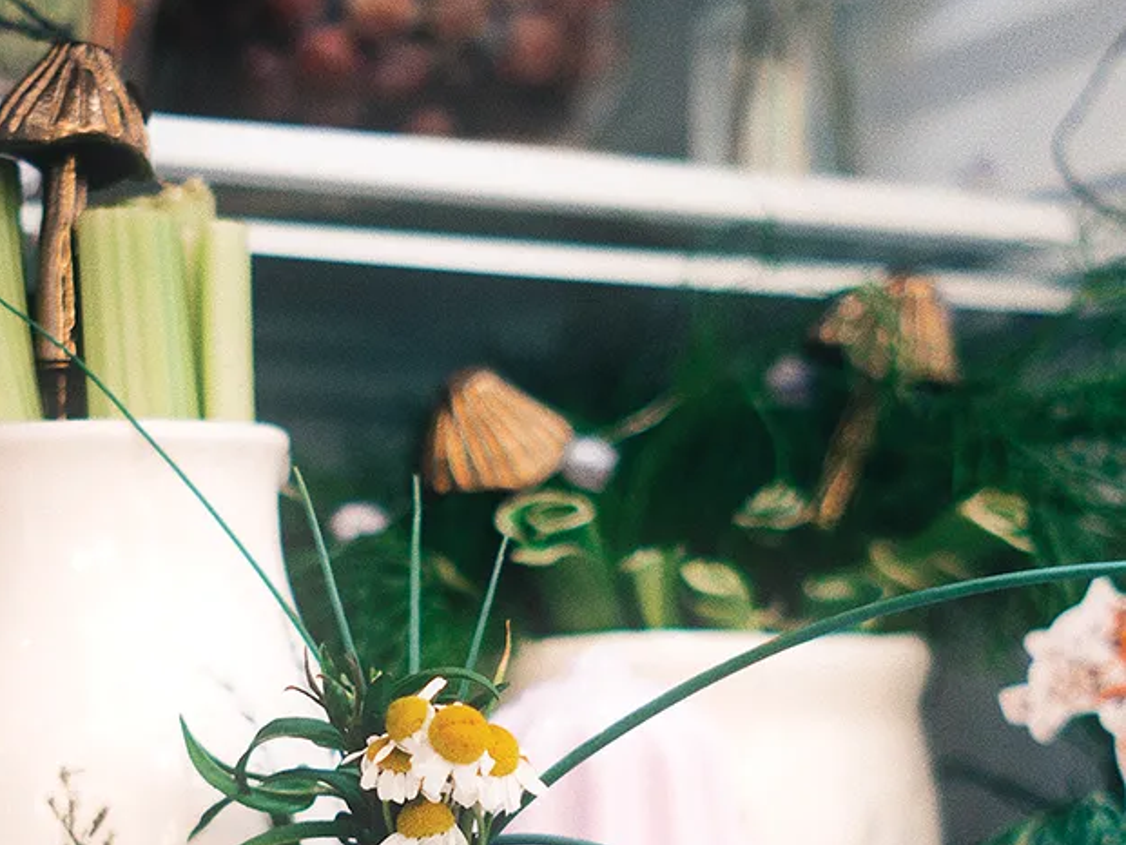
lens-to-metal mushroom ornament @ (67, 162) distance	567 mm
viewer distance to the surface at (834, 517)	696 mm
depth reading for the surface at (718, 479)	728 mm
depth at the surface at (388, 8)	700 mm
estimated depth of the surface at (122, 711)	539 mm
direct distance the metal mushroom ornament @ (67, 162)–the surface at (834, 517)	228 mm
